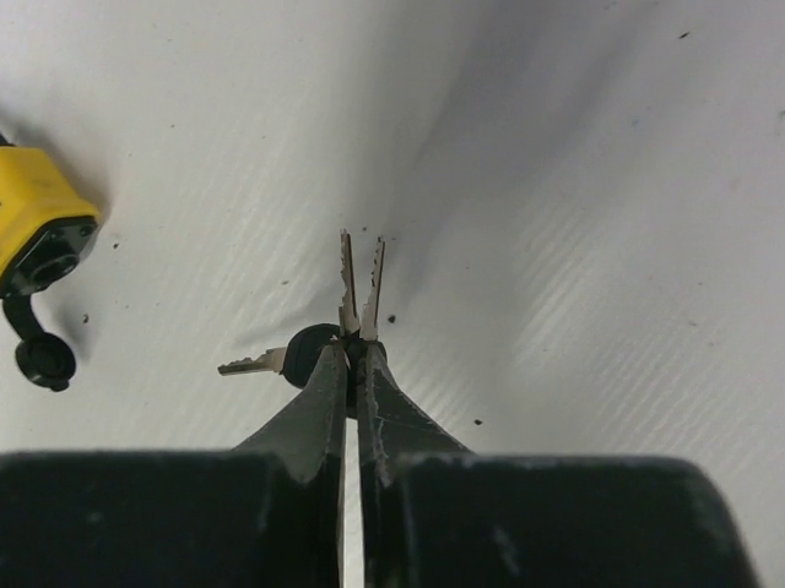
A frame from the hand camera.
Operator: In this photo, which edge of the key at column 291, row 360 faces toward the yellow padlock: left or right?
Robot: left
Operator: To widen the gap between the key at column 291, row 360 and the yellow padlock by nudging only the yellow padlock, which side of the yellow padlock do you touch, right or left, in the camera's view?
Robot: right
